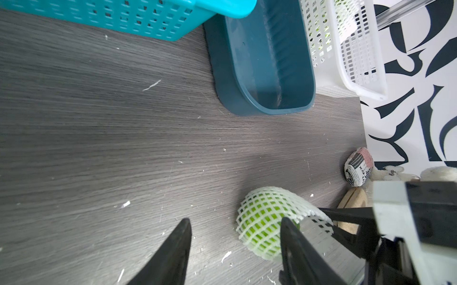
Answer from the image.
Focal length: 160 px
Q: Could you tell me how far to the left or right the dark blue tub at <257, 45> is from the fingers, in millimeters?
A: 45 mm right
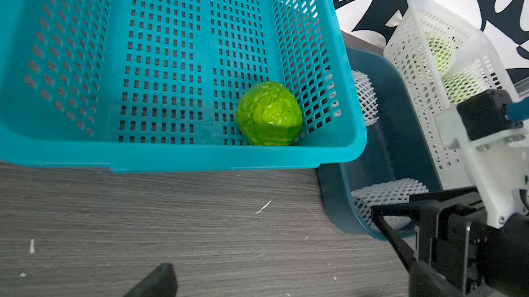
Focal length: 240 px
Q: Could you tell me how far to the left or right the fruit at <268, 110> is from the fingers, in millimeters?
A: 19 mm left
